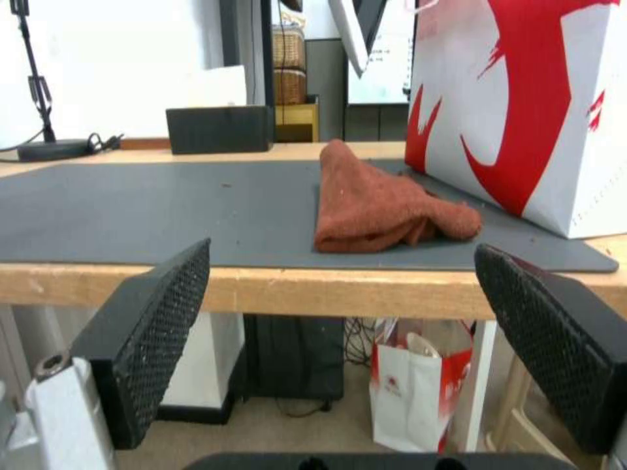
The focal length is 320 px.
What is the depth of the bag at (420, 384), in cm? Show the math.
Real size ~ 28.5 cm
Edges: (370, 381), (460, 388)
Apparent size = sqrt((460 - 370)**2 + (388 - 381)**2) = 90 px
Distance = focal length * real size / apparent size = 320 * 28.5 / 90 = 101.3 cm
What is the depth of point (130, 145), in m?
0.872
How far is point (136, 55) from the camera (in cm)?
83.4
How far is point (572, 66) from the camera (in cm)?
24.7
